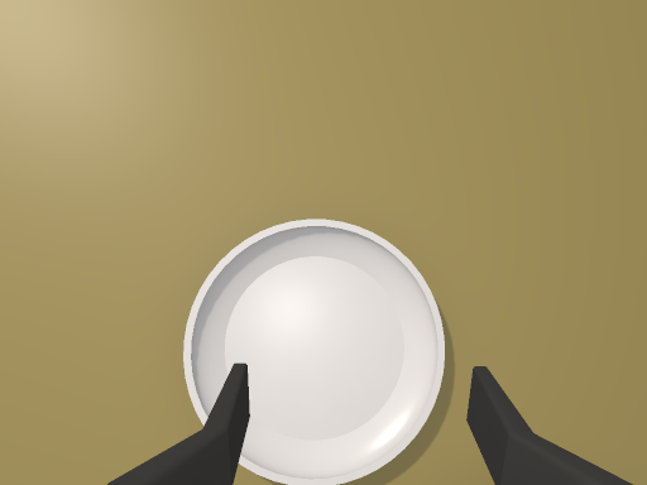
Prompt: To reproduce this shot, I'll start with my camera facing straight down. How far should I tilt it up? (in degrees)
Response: 9 degrees

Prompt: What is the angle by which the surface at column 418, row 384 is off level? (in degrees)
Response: 32 degrees

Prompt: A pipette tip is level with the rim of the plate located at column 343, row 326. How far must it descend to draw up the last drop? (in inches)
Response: 0.4 inches

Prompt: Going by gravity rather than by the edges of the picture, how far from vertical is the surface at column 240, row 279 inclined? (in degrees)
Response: 66 degrees

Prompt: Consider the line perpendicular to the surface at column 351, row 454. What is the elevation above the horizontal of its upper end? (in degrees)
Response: 60 degrees

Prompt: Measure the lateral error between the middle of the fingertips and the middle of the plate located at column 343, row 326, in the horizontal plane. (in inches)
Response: 0.1 inches

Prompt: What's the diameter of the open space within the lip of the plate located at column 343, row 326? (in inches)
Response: 5.3 inches

